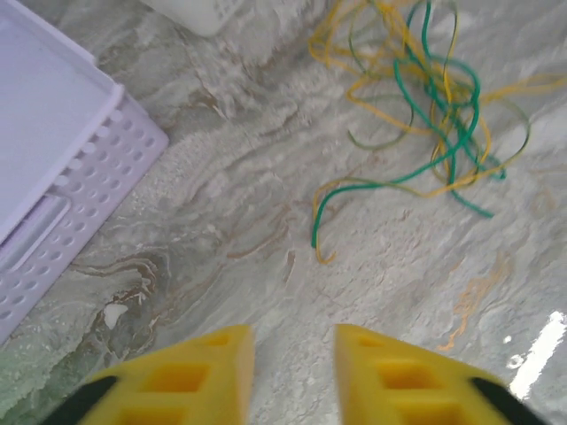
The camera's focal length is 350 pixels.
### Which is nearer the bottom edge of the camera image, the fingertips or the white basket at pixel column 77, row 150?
The fingertips are closer to the bottom edge than the white basket at pixel column 77, row 150.

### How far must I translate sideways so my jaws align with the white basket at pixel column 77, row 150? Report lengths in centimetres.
About 14.1 centimetres to the left, I think.

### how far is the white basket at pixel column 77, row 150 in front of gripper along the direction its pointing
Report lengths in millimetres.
151 millimetres from the fingertips.

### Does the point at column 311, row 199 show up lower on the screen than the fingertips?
No.

